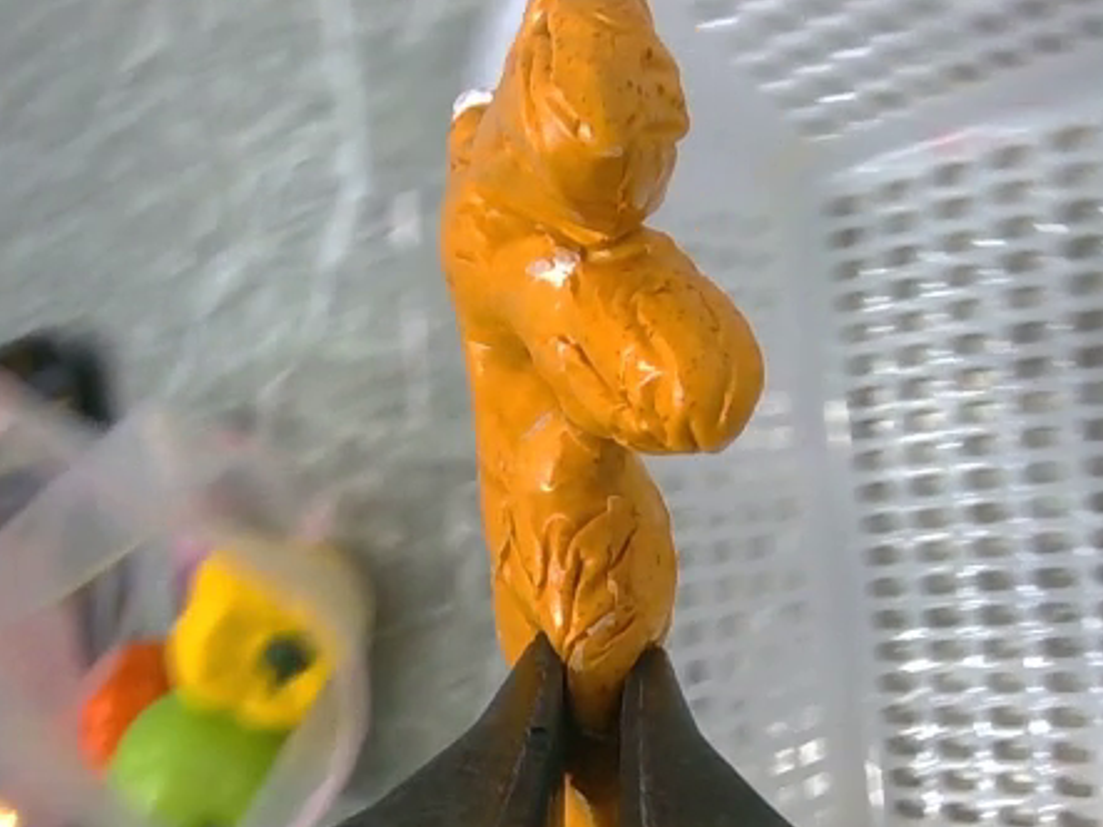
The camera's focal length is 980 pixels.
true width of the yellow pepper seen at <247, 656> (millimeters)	61
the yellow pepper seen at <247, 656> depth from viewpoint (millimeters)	392
